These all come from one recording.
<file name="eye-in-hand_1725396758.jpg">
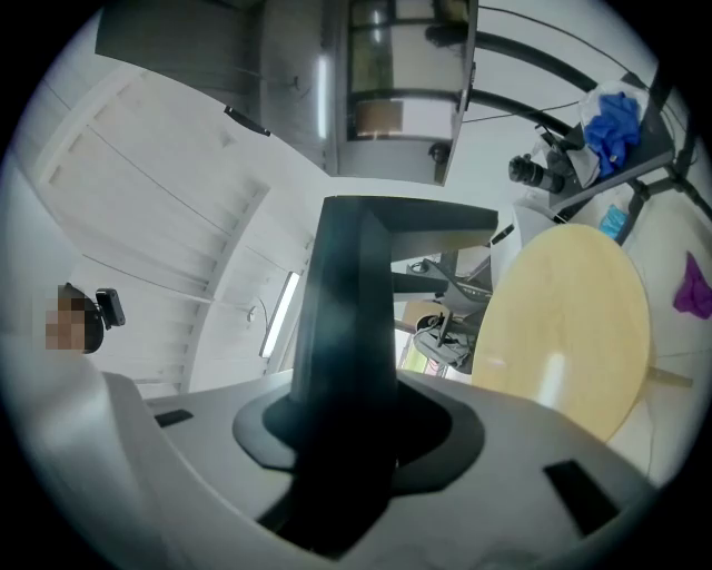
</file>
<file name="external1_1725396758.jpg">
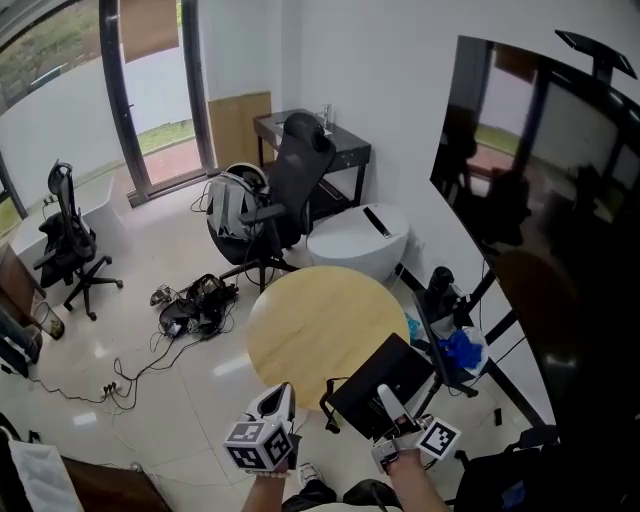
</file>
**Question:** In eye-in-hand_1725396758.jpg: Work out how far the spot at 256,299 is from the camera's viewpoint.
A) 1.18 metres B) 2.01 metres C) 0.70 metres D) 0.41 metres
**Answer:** B) 2.01 metres

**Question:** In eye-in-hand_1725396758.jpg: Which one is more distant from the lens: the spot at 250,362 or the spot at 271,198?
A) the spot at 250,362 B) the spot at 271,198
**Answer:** A) the spot at 250,362

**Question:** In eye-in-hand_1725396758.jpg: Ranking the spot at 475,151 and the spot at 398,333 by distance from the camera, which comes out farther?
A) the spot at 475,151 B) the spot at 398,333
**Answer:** B) the spot at 398,333

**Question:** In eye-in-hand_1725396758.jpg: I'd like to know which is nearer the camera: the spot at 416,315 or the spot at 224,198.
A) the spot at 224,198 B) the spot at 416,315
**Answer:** A) the spot at 224,198

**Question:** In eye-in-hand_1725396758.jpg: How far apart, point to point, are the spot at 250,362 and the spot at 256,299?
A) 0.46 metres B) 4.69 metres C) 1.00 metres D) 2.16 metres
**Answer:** C) 1.00 metres

